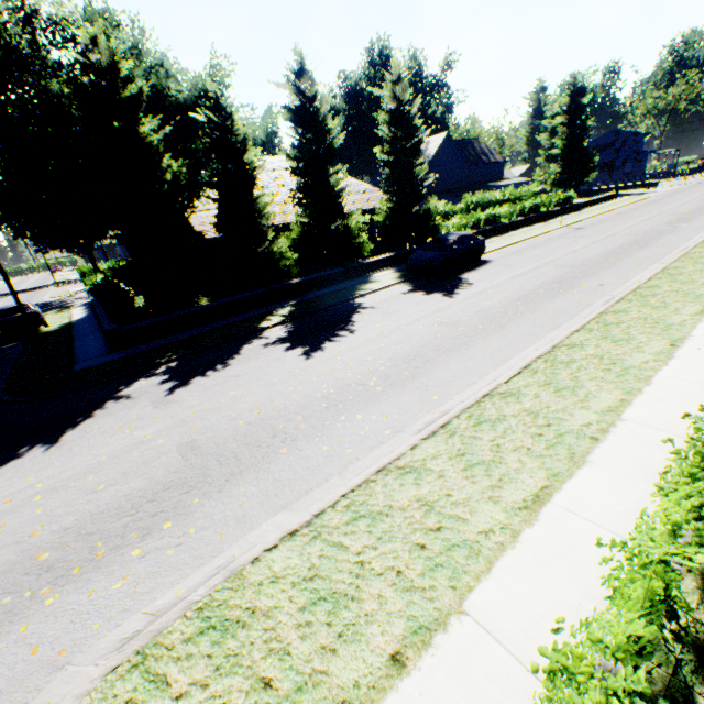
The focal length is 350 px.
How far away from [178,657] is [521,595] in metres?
3.27

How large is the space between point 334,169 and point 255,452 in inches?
669

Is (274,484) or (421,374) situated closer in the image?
(274,484)

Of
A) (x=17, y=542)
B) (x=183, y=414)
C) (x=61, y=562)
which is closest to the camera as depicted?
(x=61, y=562)

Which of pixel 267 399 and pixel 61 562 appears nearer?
pixel 61 562

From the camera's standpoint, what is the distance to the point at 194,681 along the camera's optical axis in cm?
309

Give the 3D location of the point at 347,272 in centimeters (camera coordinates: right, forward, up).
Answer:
(-27, 1922, 435)

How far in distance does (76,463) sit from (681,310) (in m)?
14.0

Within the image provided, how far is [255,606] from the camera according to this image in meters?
3.61

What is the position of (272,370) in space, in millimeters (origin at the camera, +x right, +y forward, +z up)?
(-2159, 9531, -491)

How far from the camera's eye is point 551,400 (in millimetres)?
6109

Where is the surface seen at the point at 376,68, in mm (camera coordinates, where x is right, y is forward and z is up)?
(4364, 62062, 49941)

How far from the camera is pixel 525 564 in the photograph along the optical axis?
359 cm

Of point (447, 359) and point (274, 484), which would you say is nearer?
point (274, 484)

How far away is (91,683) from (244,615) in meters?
1.37

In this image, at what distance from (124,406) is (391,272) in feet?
47.6

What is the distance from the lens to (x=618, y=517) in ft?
12.8

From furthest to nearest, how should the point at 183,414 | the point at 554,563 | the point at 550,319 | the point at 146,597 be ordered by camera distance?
the point at 550,319
the point at 183,414
the point at 146,597
the point at 554,563

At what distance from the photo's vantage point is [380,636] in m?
3.19

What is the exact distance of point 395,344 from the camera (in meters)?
9.85

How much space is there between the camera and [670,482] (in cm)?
241

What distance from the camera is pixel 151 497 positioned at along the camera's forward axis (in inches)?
218

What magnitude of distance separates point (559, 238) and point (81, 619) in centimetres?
2614
